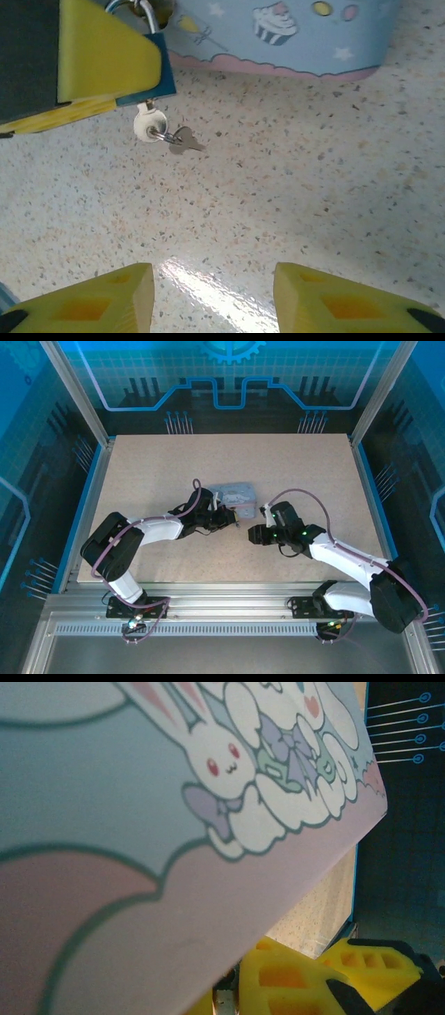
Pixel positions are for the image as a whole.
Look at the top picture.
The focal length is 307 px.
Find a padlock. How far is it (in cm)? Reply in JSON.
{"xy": [166, 80], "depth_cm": 11.8}
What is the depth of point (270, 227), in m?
0.169
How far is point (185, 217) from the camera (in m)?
0.195
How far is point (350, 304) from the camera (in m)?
0.071
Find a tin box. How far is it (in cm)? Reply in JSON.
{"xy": [285, 21], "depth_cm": 10.8}
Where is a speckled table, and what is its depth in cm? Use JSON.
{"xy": [308, 185], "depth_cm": 16.2}
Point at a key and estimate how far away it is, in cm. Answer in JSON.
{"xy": [150, 122], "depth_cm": 12.4}
